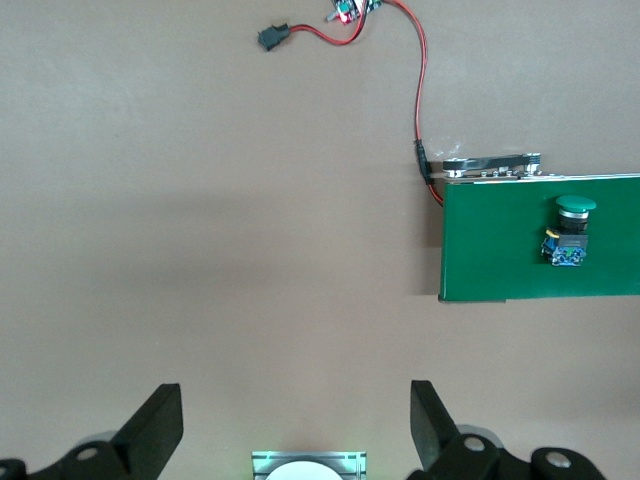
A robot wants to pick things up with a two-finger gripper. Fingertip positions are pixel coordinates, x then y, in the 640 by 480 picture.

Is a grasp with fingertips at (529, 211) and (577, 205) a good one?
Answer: No

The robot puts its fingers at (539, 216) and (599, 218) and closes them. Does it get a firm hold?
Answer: Yes

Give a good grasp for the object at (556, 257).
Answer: [[538, 234], [590, 230]]

